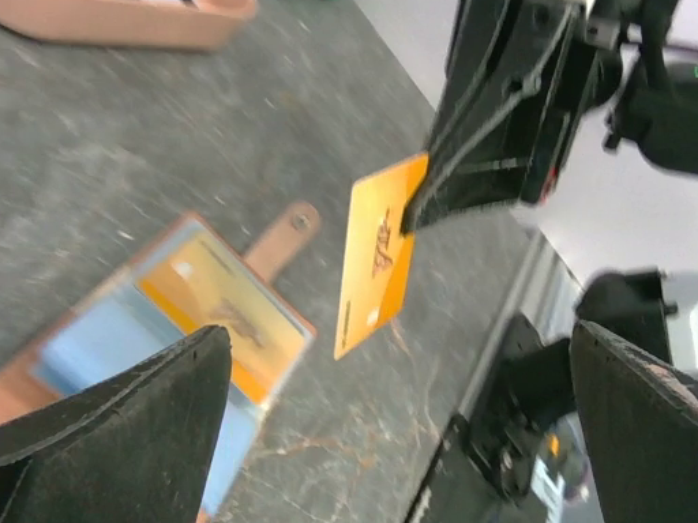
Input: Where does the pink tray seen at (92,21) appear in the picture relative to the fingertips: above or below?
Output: above
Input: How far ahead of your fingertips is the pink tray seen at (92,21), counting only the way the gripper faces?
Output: 0.228 m
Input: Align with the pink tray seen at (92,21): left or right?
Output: left
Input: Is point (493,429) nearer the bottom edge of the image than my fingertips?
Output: yes
